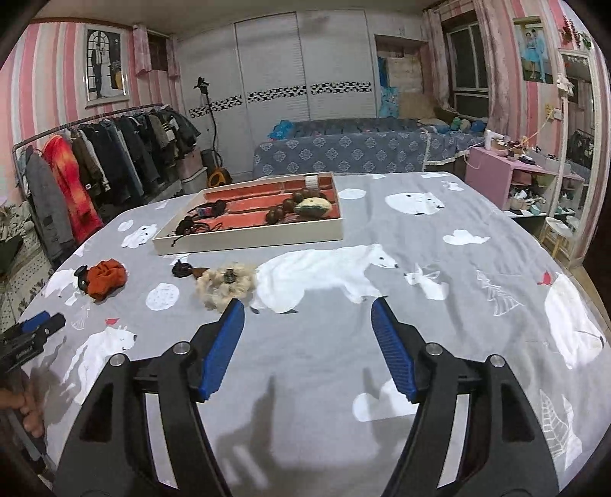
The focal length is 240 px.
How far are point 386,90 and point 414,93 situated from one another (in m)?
0.466

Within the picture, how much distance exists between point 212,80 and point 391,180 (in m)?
3.608

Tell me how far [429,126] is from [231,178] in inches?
111.79

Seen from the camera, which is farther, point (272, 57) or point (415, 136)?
point (272, 57)

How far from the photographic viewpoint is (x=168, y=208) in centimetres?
57.1

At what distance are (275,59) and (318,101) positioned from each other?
3.066ft

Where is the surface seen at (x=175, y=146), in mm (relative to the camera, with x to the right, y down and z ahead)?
(-1361, -1008, 2055)

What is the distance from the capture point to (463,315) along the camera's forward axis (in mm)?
188

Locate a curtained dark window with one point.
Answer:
(466,65)

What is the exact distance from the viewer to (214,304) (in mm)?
247

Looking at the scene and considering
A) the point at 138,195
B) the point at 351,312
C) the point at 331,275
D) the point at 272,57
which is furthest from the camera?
the point at 272,57

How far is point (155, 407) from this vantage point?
139 millimetres

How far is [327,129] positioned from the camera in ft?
9.222

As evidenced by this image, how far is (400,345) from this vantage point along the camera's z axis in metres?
0.076

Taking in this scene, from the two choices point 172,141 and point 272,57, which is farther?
point 272,57

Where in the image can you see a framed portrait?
[105, 67]

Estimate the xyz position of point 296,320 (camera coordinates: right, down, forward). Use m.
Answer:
(-0.008, 0.076, 0.226)

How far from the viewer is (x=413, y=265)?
0.265 m

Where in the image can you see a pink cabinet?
[493,172]

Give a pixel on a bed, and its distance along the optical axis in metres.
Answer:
(344, 149), 1.507 metres

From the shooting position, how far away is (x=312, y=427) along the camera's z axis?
13.1 cm

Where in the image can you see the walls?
[23,96]
